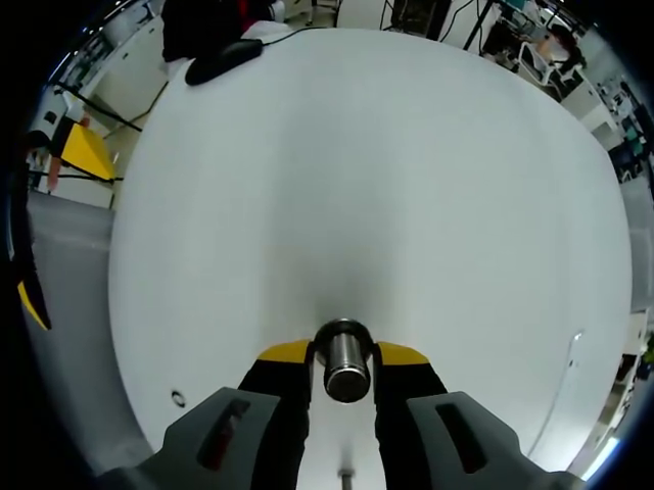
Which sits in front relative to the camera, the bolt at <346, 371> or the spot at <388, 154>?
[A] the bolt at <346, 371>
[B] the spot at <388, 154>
[A] the bolt at <346, 371>
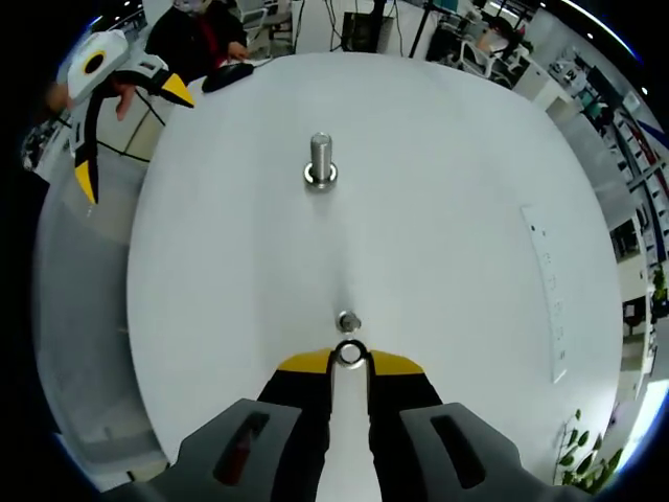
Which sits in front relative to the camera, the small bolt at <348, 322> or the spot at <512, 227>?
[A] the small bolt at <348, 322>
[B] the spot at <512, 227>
[A] the small bolt at <348, 322>
